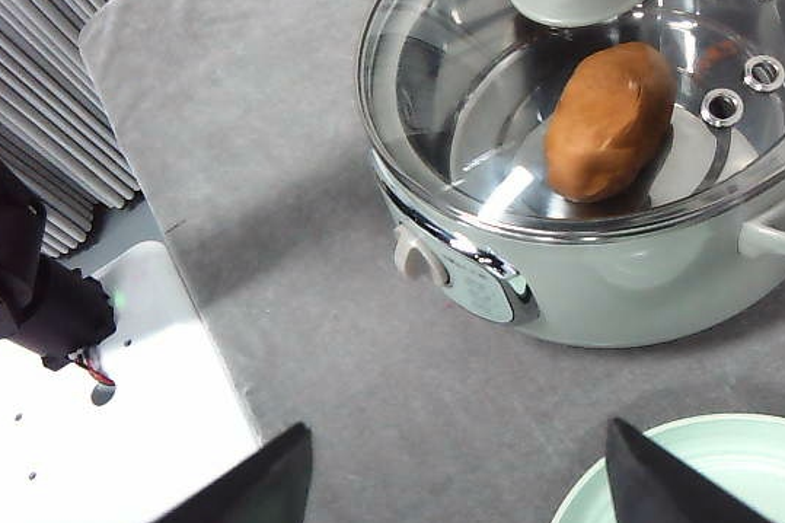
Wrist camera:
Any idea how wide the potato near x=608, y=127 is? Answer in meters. Around 0.059 meters.
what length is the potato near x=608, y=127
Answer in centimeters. Around 8.8 centimeters.
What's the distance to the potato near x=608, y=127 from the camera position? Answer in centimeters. Around 32.7 centimeters.
